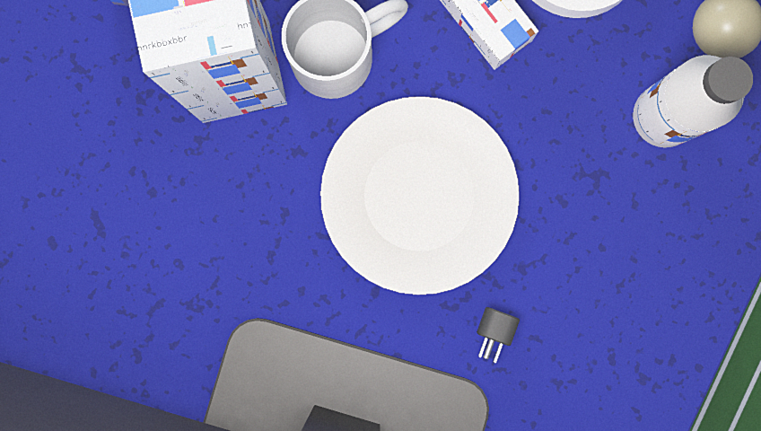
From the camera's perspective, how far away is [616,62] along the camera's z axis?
0.88 m

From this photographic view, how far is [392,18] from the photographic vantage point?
33.35 inches

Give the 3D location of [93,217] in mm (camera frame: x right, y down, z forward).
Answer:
(-236, 2, 870)

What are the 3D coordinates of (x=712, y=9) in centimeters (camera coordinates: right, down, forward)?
(26.2, -16.2, 83.2)

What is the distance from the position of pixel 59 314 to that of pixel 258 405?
0.18 meters

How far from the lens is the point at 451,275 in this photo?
854 millimetres

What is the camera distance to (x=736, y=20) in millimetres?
822

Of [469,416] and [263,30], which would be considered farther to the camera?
[469,416]

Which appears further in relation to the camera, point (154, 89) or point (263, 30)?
point (154, 89)

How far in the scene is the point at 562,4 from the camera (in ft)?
2.81

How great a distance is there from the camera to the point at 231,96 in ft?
2.59

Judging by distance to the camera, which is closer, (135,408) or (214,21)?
(214,21)

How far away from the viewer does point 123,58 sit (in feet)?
2.88

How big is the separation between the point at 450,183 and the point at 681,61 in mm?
218

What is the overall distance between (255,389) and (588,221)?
30.5 centimetres

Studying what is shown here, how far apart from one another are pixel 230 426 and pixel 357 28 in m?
0.34

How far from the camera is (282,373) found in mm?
853
